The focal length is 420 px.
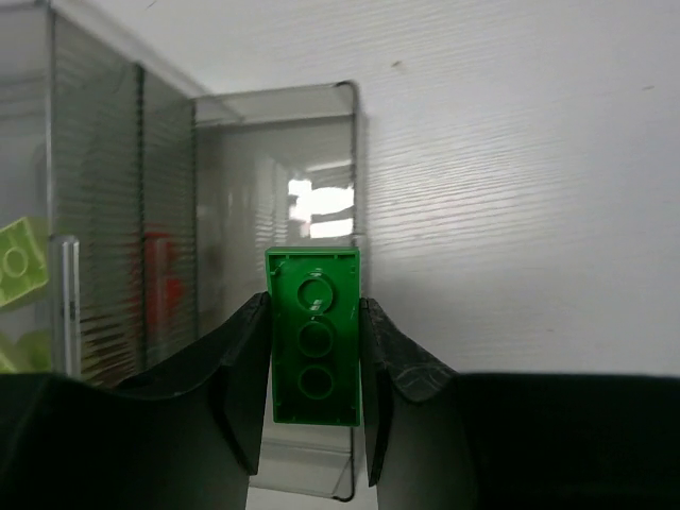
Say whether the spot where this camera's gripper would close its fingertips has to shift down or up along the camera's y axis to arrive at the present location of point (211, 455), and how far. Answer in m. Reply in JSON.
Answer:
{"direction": "down", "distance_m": 0.019}

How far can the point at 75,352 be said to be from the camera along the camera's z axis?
16.8 cm

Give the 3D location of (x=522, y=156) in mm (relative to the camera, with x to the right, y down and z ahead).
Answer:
(121, -65, 264)

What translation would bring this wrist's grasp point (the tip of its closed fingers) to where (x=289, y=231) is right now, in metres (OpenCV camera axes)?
(-0.025, -0.037, 0.147)

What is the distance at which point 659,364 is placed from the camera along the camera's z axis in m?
0.251

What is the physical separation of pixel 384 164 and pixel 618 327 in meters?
0.180

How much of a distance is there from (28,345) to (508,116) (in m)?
0.289

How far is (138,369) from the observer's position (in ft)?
0.656

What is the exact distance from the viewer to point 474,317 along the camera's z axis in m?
0.273

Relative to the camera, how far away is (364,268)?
0.287 meters

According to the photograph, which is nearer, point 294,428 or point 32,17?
point 32,17

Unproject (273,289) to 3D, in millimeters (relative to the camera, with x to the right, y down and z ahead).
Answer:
(-20, 10, 141)

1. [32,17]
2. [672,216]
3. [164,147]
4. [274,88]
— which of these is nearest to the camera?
[32,17]

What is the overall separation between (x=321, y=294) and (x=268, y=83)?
213 mm

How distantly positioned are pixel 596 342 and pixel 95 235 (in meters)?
0.286

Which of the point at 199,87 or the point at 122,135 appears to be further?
the point at 199,87

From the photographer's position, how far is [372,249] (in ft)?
0.936

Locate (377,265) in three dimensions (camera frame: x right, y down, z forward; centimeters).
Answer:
(3.1, 0.4, 28.5)

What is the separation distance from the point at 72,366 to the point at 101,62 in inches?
5.13

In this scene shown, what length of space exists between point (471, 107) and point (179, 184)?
18.9 cm

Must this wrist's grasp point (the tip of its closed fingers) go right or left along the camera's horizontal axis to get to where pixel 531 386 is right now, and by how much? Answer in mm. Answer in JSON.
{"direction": "right", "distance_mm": 22}

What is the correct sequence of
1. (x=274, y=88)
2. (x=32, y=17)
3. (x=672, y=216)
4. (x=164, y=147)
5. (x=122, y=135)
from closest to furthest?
1. (x=32, y=17)
2. (x=122, y=135)
3. (x=164, y=147)
4. (x=672, y=216)
5. (x=274, y=88)

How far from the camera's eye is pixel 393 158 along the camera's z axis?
281mm

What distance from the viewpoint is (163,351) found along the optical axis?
219 millimetres

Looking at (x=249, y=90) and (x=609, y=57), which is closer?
(x=609, y=57)

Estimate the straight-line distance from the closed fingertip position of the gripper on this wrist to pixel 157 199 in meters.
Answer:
0.121

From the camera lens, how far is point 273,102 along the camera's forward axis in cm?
29.6
